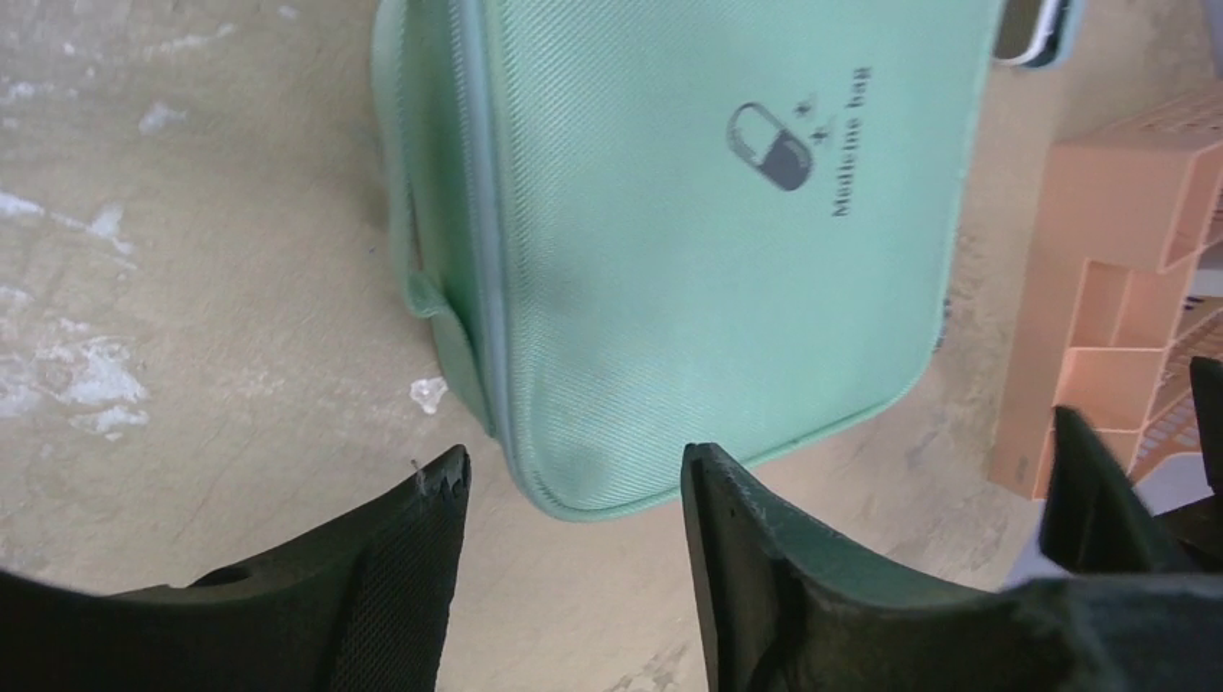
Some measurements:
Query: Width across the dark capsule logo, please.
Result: 18 millimeters
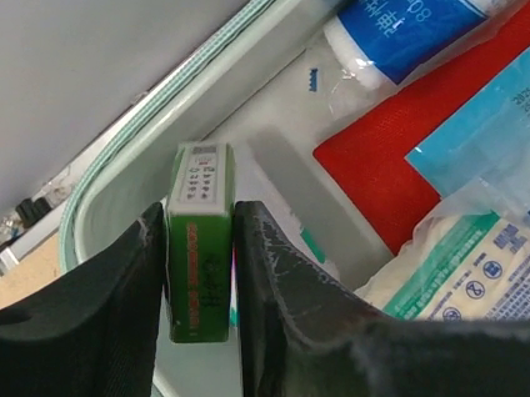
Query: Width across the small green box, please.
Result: 14 millimeters
